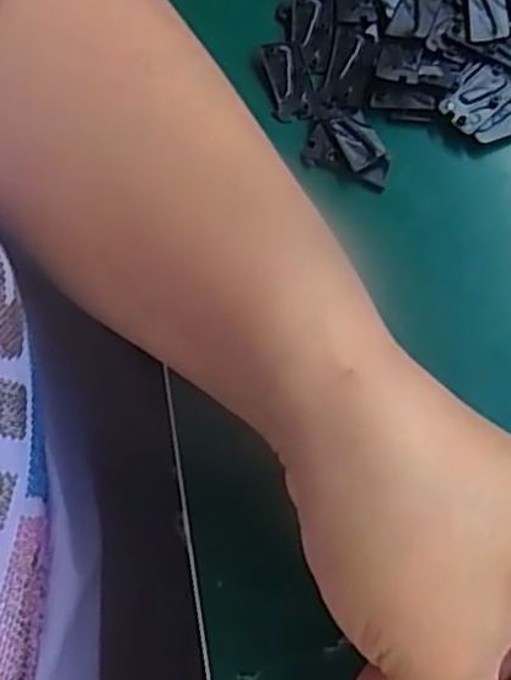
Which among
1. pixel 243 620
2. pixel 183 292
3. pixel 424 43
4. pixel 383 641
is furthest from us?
pixel 424 43

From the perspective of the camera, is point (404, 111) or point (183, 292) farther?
point (404, 111)

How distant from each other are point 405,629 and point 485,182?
175 millimetres

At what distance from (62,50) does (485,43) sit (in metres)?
0.163

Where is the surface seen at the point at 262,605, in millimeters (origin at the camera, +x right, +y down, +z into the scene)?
(3, 83, 245)

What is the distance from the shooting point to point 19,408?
22.5cm

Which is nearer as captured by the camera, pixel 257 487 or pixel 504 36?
pixel 257 487

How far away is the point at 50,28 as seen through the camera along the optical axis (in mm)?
230

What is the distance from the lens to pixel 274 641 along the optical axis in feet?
0.793

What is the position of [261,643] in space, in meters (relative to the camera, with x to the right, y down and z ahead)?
(0.002, 0.094, 0.242)

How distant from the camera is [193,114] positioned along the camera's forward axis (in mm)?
225

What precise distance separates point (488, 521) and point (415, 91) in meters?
0.177

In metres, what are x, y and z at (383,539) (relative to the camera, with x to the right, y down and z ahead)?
(0.029, 0.045, 0.172)

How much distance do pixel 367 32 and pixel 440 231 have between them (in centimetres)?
8.9

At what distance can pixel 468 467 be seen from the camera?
0.582ft

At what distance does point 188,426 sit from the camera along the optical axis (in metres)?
0.250

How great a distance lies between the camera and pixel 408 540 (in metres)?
0.170

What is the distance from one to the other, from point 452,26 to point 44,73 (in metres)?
0.161

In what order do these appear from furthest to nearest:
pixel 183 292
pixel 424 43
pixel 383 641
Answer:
pixel 424 43
pixel 183 292
pixel 383 641

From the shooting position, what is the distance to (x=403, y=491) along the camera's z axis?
17.3 cm

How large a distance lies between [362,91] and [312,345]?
14.1 cm

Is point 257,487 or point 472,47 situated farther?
point 472,47

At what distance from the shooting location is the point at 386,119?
0.288m
